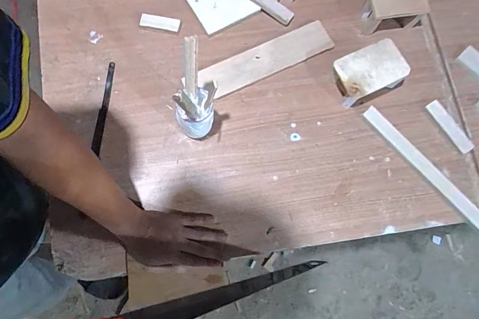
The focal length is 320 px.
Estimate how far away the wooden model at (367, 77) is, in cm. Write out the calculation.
Endpoints: (342, 91), (407, 63)
Actual span ≈ 13.5 cm
Span in the image = sqrt((407 - 342)^2 + (91 - 63)^2) = 71 px
Distance = focal length * actual span / span in the image = 320 * 13.5 / 71 = 60.8 cm
